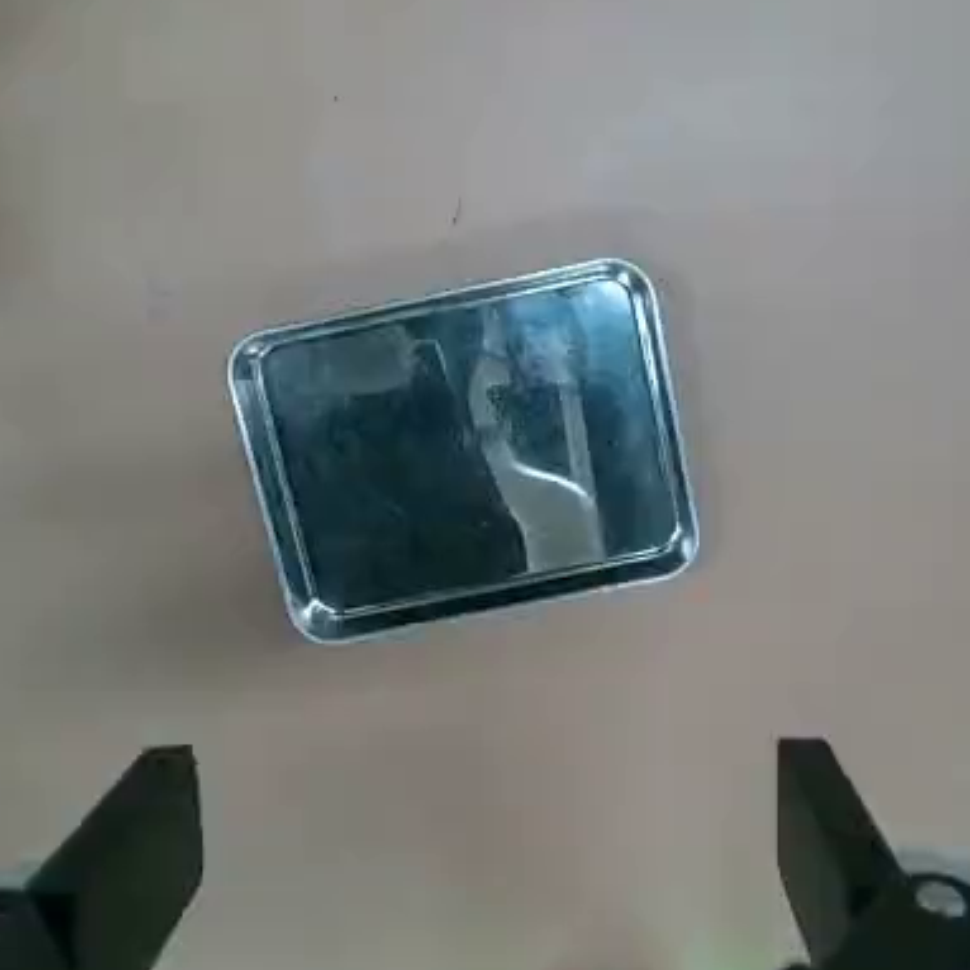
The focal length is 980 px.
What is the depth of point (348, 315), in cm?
61.0
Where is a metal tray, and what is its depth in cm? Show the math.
Position in the image: (467, 449)
Opposite edges: (257, 492), (677, 410)
Size in the image = sqrt((677 - 257)^2 + (492 - 410)^2) = 428 px
True size: about 26.9 cm
Depth = focal length * true size / size in the image = 980 * 26.9 / 428 = 61.6 cm
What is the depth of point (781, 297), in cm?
60.9
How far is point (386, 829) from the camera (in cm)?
66.5
